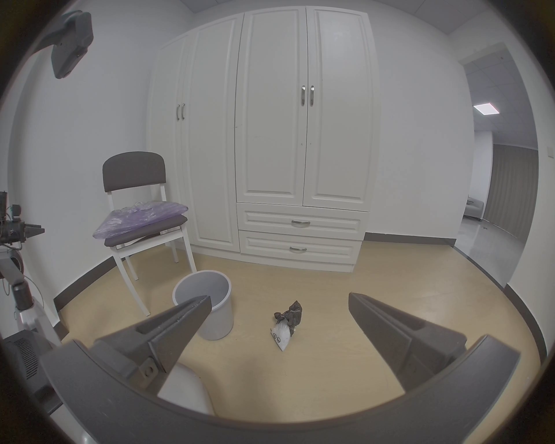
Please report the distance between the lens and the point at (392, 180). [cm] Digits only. 118.5
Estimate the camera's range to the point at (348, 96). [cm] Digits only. 59.1
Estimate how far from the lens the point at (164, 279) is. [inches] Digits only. 31.9
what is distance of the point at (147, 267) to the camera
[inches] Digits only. 34.9
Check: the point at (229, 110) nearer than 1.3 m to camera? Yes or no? yes
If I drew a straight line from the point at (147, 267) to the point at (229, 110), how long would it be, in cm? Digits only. 122.5
